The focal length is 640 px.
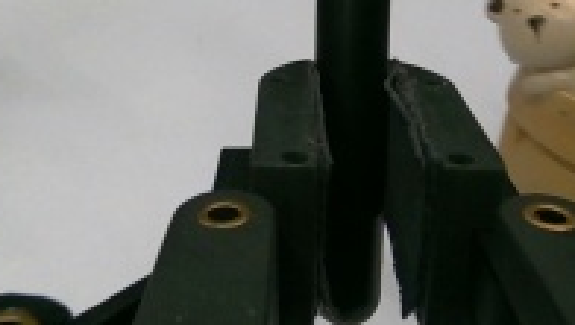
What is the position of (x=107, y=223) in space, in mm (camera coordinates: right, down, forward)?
(-70, 24, 254)

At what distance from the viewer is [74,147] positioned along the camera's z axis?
0.957 ft

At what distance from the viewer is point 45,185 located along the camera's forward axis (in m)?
0.273

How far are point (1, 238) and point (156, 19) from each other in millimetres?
184

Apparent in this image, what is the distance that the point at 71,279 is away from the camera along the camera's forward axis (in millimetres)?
234

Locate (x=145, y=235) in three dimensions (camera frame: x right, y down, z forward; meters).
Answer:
(-0.054, 0.027, 0.249)

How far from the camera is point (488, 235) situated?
0.069 m

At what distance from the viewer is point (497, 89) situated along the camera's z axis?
0.318 metres

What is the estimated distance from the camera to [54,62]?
0.350 m

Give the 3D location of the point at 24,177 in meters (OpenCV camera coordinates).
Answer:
(-0.113, 0.006, 0.278)

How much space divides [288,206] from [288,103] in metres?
0.017

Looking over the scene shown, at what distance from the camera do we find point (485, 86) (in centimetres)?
32.1

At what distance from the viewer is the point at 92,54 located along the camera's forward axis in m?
0.356

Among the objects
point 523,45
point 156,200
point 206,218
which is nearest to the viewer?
point 206,218

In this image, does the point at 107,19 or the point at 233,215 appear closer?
the point at 233,215

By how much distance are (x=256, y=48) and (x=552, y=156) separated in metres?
0.207

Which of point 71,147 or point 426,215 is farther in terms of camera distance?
point 71,147

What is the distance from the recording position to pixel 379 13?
87mm

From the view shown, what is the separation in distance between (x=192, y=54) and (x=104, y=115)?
0.067 m

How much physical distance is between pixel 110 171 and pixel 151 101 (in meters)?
0.053

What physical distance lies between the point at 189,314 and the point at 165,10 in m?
0.369

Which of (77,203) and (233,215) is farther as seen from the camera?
(77,203)

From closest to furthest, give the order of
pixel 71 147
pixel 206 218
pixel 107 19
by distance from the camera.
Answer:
pixel 206 218 → pixel 71 147 → pixel 107 19
